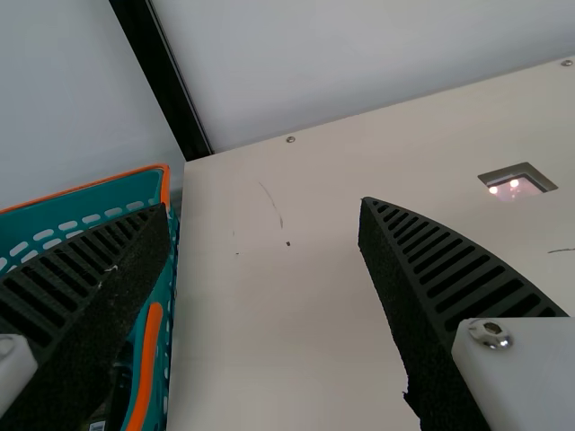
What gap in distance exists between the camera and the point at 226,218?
1.435ft

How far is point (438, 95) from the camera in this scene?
0.543 metres

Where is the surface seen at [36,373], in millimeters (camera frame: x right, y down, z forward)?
(-48, 32, 67)

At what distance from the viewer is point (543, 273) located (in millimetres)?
311

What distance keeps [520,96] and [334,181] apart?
0.310m

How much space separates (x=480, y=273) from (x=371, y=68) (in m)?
0.531

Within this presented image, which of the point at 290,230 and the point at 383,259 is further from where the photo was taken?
the point at 290,230

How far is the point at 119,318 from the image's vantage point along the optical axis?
96 mm

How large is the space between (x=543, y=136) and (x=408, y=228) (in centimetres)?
44.3

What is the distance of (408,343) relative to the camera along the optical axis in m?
0.090

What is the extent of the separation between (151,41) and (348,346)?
0.423 meters

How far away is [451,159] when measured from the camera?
17.18 inches

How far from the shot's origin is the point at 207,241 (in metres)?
0.416

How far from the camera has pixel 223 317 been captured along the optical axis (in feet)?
1.119

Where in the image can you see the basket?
(161,302)

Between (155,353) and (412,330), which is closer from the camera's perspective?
(412,330)

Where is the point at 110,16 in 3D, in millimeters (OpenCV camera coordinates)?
(-229, -251, 450)

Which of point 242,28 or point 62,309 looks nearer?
point 62,309
